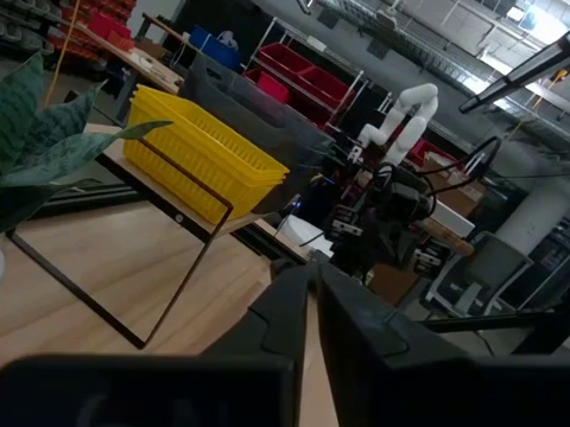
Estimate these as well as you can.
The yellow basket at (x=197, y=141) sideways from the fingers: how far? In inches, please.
left: 3.4 in
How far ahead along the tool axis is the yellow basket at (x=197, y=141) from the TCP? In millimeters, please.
about 258 mm
